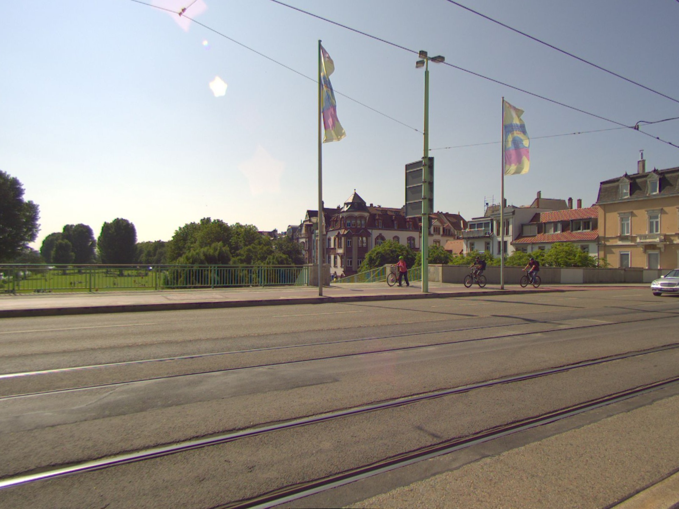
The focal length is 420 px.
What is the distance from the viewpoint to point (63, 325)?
8931 mm

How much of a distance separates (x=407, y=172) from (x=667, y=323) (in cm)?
1310

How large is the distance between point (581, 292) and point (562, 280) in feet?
31.7

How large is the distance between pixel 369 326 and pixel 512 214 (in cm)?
5668

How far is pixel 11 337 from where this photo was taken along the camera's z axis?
7491 millimetres

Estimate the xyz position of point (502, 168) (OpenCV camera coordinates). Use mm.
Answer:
(8781, -4445, 22630)

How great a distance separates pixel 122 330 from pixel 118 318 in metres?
2.29

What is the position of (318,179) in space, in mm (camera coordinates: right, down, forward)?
(-838, -2912, 16806)

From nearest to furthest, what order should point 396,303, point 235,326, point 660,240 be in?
1. point 235,326
2. point 396,303
3. point 660,240

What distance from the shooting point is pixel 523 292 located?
20.3m

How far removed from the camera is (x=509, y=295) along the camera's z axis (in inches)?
722

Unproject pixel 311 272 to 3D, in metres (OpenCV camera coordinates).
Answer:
(-1.47, 0.87, 21.58)

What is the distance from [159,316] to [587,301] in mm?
14732

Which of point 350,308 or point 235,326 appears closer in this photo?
point 235,326

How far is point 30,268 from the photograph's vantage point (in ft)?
51.7

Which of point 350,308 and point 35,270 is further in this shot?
point 35,270

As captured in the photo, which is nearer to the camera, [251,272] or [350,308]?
[350,308]

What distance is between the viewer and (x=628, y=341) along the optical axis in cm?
749

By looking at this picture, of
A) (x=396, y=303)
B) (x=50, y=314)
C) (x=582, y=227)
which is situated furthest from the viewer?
(x=582, y=227)

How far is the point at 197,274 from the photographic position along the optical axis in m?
38.7

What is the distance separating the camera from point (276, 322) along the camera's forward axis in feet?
32.2

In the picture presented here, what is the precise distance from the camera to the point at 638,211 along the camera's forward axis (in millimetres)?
44076

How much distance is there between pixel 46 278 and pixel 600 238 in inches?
2040
